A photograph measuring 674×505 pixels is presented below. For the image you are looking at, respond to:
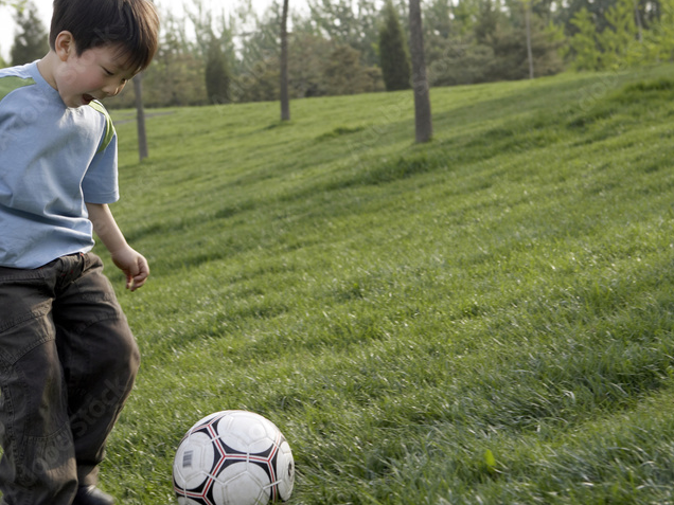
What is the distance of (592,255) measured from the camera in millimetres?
5174

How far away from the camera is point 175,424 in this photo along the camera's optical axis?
3583mm

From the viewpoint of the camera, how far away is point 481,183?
9878mm

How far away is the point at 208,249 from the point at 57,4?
22.7 ft

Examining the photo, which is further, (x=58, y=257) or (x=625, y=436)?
(x=58, y=257)

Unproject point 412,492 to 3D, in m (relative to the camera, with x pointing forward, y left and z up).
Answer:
(2.37, -0.25, -0.81)

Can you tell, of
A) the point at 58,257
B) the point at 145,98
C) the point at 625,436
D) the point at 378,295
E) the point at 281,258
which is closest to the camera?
the point at 625,436

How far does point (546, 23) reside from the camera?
6485 cm

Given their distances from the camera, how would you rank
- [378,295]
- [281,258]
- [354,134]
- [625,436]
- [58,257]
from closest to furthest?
[625,436] → [58,257] → [378,295] → [281,258] → [354,134]

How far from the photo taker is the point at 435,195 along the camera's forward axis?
32.0 ft

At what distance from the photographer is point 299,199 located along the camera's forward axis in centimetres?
1181

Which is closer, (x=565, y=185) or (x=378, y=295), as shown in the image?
(x=378, y=295)

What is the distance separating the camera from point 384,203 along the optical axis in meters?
9.99

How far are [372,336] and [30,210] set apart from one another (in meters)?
2.37

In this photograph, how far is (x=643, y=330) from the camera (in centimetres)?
351

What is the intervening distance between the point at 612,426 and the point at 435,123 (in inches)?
697

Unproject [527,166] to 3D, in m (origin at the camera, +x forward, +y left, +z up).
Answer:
(10.25, -2.74, 1.23)

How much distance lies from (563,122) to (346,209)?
485 centimetres

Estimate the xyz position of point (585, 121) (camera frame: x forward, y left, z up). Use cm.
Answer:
(1236, -431, 228)

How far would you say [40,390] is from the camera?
266 cm

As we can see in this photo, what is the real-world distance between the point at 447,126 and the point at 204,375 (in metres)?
14.5

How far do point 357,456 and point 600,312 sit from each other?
1.82 meters

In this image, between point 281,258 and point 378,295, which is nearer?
point 378,295
